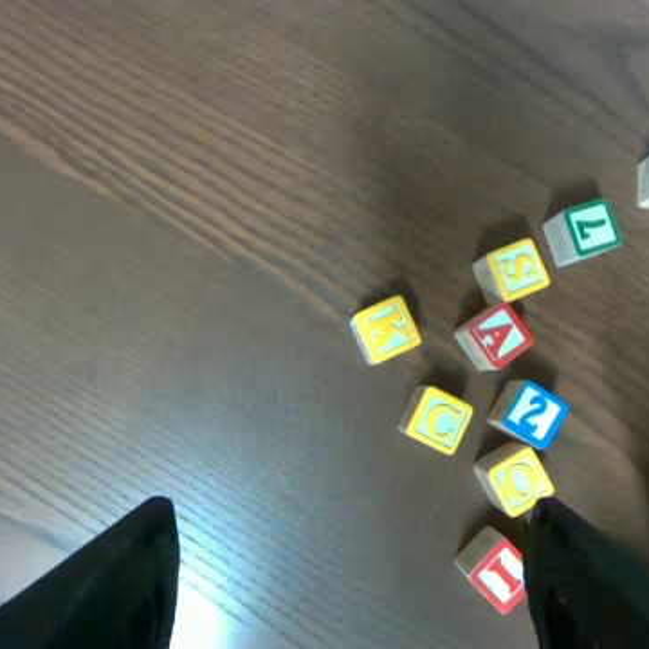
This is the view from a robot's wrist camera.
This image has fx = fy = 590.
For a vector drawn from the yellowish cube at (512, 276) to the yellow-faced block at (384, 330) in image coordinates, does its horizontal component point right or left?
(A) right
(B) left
(B) left
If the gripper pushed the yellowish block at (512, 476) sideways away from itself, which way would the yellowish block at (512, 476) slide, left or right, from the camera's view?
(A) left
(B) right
(B) right
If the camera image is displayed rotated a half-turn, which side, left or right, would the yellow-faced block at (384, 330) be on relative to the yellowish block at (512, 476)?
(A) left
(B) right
(B) right
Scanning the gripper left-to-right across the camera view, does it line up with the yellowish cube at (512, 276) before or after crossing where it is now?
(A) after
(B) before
(A) after
